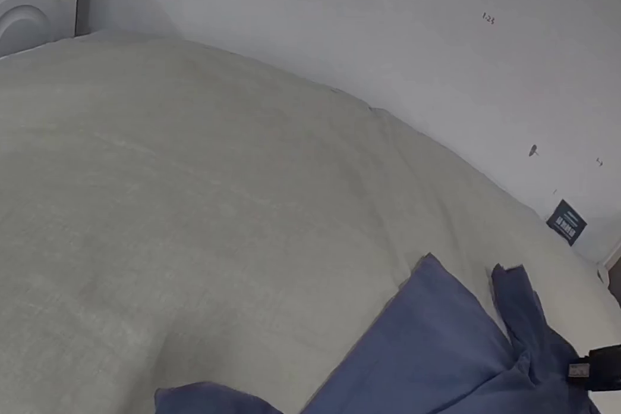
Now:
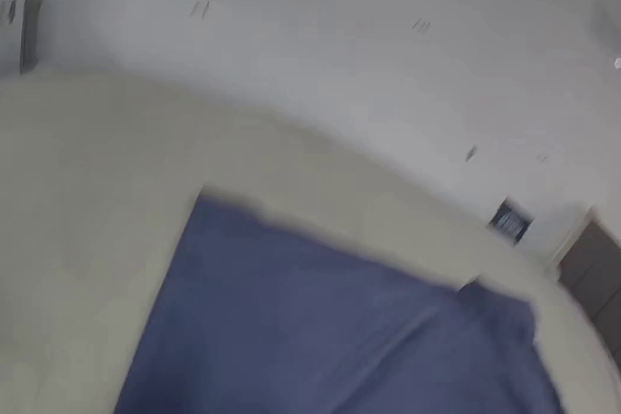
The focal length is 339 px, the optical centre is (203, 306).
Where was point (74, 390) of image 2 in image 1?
[196, 368]
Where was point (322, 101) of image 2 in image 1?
[389, 84]
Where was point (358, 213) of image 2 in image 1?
[438, 199]
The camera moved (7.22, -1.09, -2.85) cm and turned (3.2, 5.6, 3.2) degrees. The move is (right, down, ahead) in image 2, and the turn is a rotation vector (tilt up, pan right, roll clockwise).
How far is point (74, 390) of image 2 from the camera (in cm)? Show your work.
Match in image 1: (196, 368)
Lens distortion: too large to triangulate
Estimated depth ≈ 23.1 cm
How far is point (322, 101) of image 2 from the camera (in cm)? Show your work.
Match in image 1: (389, 84)
Lens distortion: too large to triangulate
Estimated depth ≈ 89.1 cm
